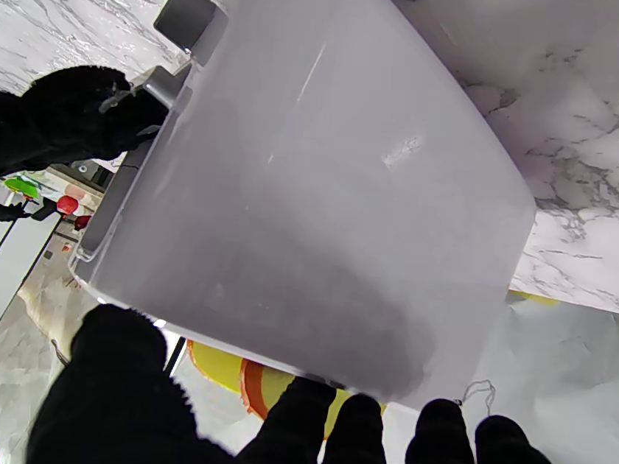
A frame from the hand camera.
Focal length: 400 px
1. depth of the spot at (563, 120)
Use centimetres. No need to be exact. Digits only.
20
2. Checking: how far is the spot at (425, 188) from my camera right now? Use centimetres. No need to be exact. Digits only.
18
3. If you stretched a string from the spot at (155, 255) straight to the spot at (477, 247), how long would it be? Use centimetres. No need to be exact. Digits only.
15
4. Could you estimate how far the spot at (477, 247) is from the camera? Use centimetres. No need to be exact. Digits only.
20
5. What distance is the spot at (524, 32) from the camera at? Use centimetres. No need to be exact. Digits only.
17
6. 40 cm — is the spot at (465, 273) closer than that to the camera? Write 1 for yes and 0 for no.
1
7. depth from camera for the spot at (449, 345)
Use centimetres. No need to be exact. Digits only.
18
8. how far away is the spot at (155, 255) from the camera in this shot
Use centimetres. No need to be exact. Digits only.
13
